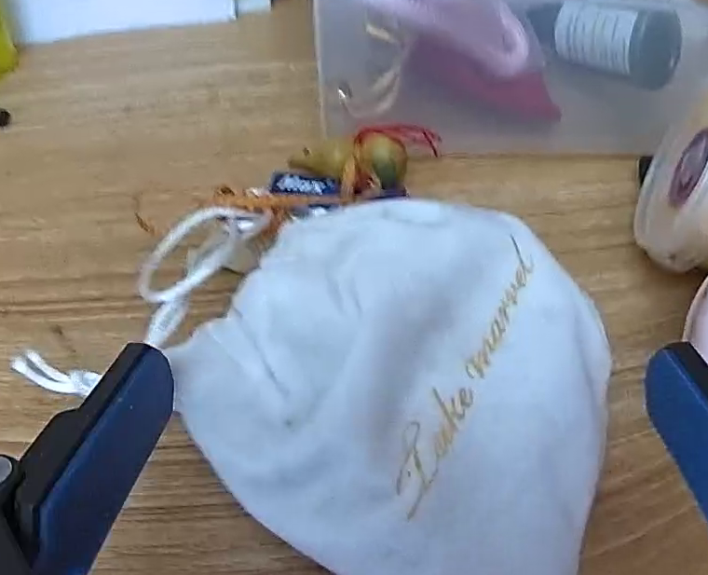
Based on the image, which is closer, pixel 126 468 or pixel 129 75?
pixel 126 468

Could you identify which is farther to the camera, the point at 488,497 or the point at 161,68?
the point at 161,68

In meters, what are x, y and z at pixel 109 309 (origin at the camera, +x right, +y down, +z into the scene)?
(-0.075, 0.009, 0.166)

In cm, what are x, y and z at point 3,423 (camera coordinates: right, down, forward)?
(-10.0, 4.3, 13.9)

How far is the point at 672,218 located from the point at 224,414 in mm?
139

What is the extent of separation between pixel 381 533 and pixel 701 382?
6.5cm

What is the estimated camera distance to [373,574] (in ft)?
0.34

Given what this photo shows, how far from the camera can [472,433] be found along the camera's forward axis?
0.11m

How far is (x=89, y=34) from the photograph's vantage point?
10.67 inches

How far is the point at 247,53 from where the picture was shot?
0.846 ft

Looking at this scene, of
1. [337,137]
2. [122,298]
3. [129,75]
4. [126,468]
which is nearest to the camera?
[126,468]

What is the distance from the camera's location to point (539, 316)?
12.6cm

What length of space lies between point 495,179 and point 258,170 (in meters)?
0.09

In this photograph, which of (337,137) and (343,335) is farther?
(337,137)

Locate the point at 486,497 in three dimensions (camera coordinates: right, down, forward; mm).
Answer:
(25, 43, 108)

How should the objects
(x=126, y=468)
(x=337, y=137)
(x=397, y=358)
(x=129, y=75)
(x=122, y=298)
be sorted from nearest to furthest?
(x=126, y=468), (x=397, y=358), (x=122, y=298), (x=337, y=137), (x=129, y=75)

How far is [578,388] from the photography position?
0.12 meters

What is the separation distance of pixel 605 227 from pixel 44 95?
0.829 feet

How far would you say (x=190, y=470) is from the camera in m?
0.14

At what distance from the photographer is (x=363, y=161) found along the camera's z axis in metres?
0.19

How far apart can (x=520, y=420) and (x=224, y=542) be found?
7.4 cm

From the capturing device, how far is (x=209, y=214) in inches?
7.32

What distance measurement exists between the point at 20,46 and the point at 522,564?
33.2 cm
